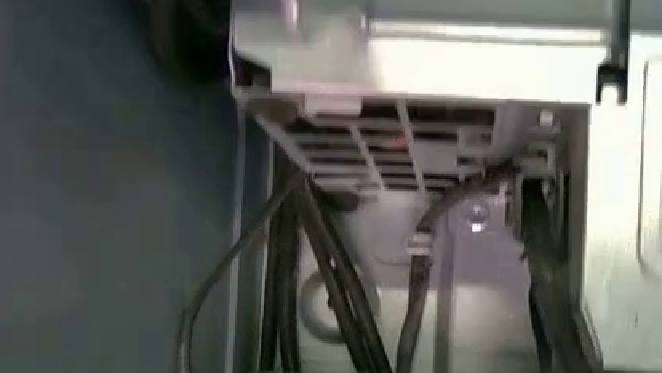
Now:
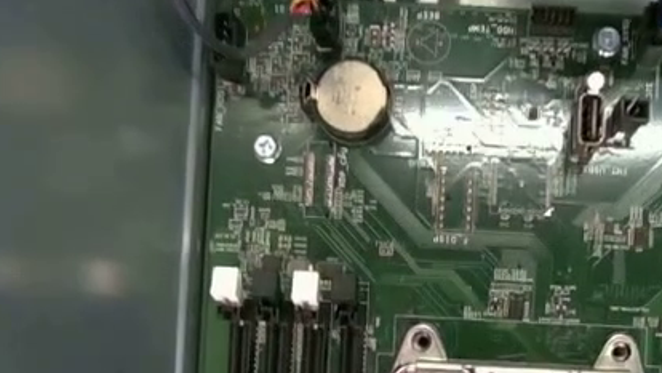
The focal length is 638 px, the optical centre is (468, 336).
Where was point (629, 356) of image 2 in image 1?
out of view
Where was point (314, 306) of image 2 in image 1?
out of view
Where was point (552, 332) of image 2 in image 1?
out of view
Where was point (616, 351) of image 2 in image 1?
out of view
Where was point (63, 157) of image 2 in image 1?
out of view
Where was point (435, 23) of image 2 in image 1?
out of view
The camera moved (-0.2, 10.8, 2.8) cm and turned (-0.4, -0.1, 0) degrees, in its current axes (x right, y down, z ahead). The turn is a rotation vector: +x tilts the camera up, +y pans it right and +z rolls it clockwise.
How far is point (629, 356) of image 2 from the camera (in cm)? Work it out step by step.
Match in image 1: out of view, so can't triangulate
Depth by eye ≈ 17.8 cm
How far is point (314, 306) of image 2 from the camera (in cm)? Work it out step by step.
Match in image 1: out of view, so can't triangulate
Depth by eye ≈ 16.3 cm
